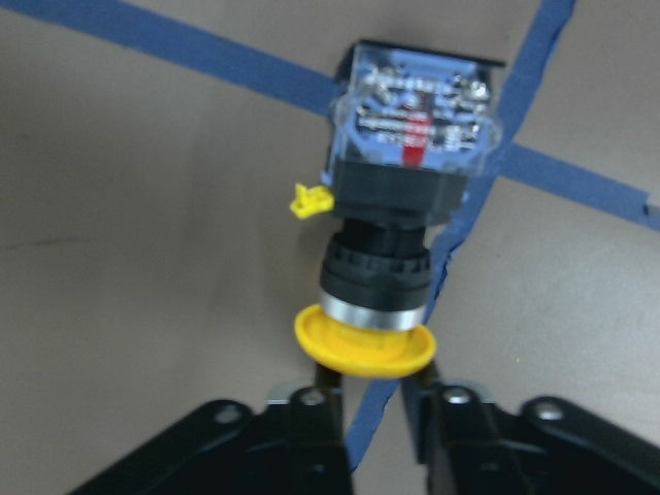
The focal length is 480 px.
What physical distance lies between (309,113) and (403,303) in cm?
5.8

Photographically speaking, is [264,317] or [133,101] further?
[264,317]

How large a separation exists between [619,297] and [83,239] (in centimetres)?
17.6

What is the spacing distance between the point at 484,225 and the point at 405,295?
0.049 metres

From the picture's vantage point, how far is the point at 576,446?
97 mm

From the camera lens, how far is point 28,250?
0.461 feet

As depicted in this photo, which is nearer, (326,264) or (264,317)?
(326,264)

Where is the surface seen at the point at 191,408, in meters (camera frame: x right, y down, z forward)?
(-0.051, 0.056, 0.167)

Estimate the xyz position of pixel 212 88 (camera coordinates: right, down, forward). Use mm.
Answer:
(-34, -42, 129)

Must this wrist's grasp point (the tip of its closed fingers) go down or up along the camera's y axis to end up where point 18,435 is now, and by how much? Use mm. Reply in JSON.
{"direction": "down", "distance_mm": 26}

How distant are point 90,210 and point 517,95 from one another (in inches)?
4.99

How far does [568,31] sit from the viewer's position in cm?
13.4

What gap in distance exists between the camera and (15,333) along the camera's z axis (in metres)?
0.150

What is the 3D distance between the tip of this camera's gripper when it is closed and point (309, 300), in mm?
30

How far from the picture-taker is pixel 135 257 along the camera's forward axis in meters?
0.145

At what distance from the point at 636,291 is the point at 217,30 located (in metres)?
0.159

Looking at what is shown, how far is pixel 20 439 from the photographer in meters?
0.164

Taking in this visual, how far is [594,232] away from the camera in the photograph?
158mm

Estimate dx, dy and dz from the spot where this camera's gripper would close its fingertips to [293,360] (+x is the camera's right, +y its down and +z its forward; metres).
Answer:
(-0.027, 0.000, 0.004)

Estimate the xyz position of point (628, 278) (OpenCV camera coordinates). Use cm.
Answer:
(10.0, 1.1, 16.6)

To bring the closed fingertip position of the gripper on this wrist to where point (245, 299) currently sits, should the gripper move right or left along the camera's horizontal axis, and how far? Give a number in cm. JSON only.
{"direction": "left", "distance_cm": 4.1}

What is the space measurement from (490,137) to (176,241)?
9.3 cm

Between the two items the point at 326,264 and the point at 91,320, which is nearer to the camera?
the point at 326,264

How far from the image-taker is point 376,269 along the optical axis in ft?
0.381

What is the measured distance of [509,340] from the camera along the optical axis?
0.558 feet
